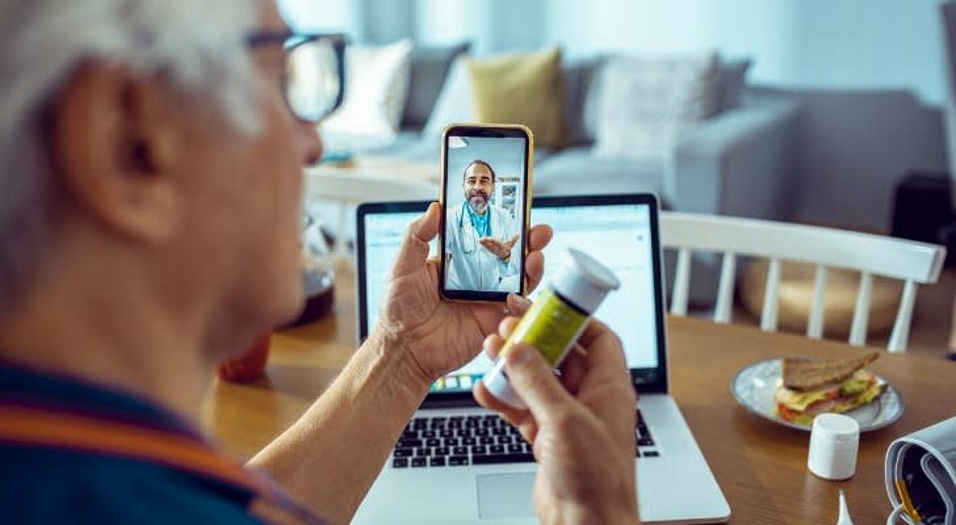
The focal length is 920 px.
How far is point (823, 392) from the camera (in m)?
1.101
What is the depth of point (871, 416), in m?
1.120
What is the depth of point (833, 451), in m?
0.974
